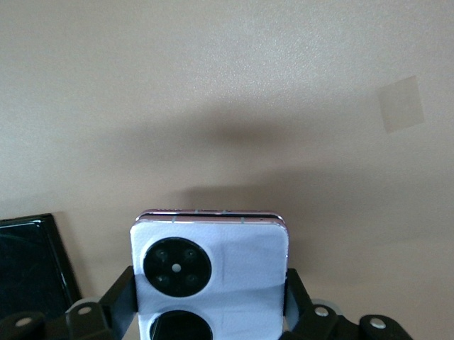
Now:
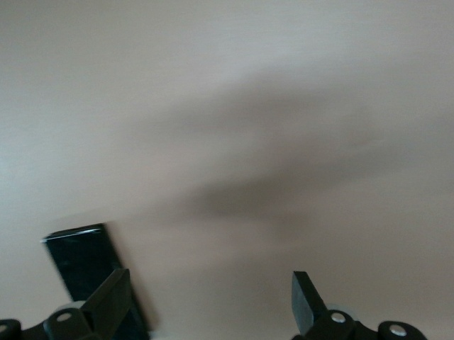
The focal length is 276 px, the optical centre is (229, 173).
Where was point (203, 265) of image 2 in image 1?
hidden
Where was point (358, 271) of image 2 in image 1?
[377, 293]
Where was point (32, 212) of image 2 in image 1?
out of view
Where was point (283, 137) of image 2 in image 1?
[298, 111]
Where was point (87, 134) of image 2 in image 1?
[35, 88]
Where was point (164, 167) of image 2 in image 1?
[137, 141]
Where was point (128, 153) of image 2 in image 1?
[91, 118]
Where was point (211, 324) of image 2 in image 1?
out of view
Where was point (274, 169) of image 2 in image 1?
[283, 153]
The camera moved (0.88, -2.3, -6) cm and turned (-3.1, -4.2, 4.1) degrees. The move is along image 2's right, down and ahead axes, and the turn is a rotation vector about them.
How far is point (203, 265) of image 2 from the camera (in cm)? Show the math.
Match in image 1: hidden, so can't triangulate
Depth by eye ≈ 27.9 cm
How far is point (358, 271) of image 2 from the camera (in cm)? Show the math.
Match in image 1: (377, 293)
Lens distortion: small
Without the rotation = (377, 293) rotated by (3.1, 4.2, -4.1) degrees = (409, 269)
Disparity in x = 409 - 358 = 51 px
Pixels from centre = 409 - 229 = 180 px
Depth = (focal length * move right - pixels from centre * move ahead) / disparity = (276 * 0.88 - 180 * (-6)) / 51 = (242.88 - (-1080)) / 51 = 1322.88 / 51 = 25.9 cm
